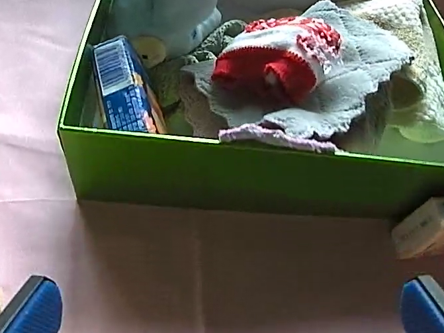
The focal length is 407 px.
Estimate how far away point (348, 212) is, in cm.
25.6
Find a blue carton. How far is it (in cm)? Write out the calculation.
Pixel: (122, 83)
Edge pixels: (99, 97), (148, 83)
Size in the image = √((148 − 99)² + (97 − 83)²) = 51 px
True size ≈ 2.8 cm
Distance = focal length × true size / size in the image = 407 × 2.8 / 51 = 22.3 cm
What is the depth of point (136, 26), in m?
0.242
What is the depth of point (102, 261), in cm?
21.1
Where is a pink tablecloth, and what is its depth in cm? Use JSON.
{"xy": [208, 328], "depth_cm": 20.5}
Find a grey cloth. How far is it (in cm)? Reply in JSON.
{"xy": [321, 109], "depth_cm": 21.8}
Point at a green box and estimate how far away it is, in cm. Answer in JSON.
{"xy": [235, 182], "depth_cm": 21.4}
